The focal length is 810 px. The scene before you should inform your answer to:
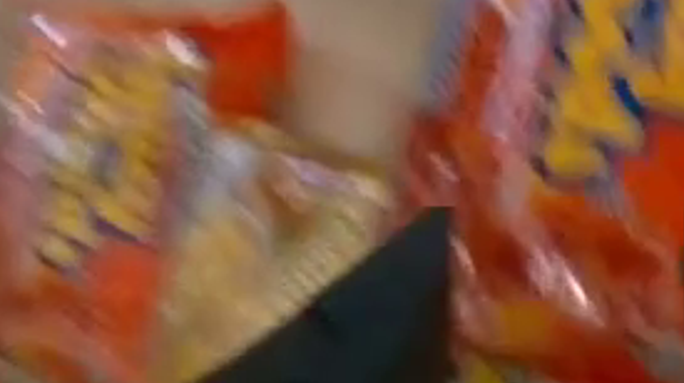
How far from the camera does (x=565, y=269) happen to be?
15.2cm

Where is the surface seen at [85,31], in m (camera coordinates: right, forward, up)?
(-0.088, 0.301, 0.057)

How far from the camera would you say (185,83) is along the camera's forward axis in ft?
0.893

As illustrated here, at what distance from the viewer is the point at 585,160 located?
0.153 metres

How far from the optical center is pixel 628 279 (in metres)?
0.143

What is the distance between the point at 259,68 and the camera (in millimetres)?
278

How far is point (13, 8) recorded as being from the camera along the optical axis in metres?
0.378

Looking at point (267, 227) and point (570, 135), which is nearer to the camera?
point (570, 135)

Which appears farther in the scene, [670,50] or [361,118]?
[361,118]

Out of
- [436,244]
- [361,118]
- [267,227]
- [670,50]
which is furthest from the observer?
[361,118]

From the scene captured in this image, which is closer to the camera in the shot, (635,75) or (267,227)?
(635,75)

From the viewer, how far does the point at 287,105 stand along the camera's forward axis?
0.954ft

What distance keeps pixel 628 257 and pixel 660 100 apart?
0.030 meters

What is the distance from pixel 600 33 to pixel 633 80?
1.4 centimetres

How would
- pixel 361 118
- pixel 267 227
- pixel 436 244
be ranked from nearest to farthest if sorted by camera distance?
pixel 436 244, pixel 267 227, pixel 361 118

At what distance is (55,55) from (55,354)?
0.102 m

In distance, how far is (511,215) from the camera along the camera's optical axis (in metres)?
0.162

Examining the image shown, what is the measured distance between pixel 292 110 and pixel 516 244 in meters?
0.145

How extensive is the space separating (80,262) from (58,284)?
12 millimetres

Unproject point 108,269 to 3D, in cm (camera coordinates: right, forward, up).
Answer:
(-7.1, 27.7, -2.4)

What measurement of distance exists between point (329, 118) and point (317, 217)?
47 millimetres

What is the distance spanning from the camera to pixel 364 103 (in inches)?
10.76

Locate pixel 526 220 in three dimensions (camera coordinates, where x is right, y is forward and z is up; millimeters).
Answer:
(37, 159, -6)
